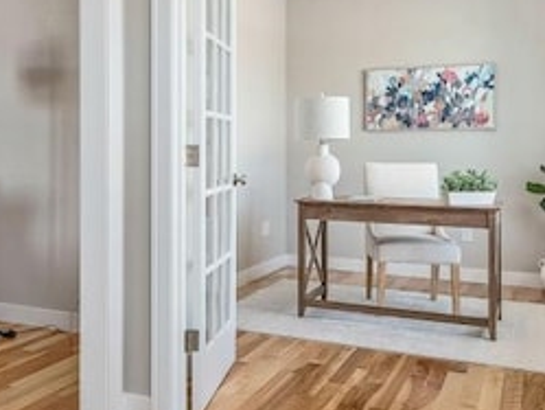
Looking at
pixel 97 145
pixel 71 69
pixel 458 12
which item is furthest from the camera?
pixel 458 12

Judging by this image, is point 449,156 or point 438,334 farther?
point 449,156

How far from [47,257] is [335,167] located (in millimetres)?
1927

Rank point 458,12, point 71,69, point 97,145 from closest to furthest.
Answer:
point 97,145 → point 71,69 → point 458,12

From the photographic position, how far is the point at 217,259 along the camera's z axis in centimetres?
295

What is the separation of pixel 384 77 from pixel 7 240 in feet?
11.0

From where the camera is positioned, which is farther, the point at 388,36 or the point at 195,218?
the point at 388,36

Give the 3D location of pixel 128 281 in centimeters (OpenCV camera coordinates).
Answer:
(-57, 29, 257)

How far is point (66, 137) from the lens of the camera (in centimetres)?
377

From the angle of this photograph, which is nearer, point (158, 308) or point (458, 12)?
point (158, 308)

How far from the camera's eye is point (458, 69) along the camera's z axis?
5495 mm

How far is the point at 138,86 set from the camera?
2.49 meters

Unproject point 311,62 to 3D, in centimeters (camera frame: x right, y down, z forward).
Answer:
(33, -128, 595)

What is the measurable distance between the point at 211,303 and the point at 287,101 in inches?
138

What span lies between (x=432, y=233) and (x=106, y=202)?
2824 millimetres

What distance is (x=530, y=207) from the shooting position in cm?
542

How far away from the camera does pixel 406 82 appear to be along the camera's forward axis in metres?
5.64

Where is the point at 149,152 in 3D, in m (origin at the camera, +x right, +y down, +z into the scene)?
(-0.48, -0.20, 2.51)

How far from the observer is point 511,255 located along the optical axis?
5482 mm

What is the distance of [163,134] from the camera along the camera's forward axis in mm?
2452

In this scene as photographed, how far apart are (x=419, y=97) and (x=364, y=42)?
666 mm

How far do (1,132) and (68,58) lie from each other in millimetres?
666

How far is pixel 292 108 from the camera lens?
6.06 metres
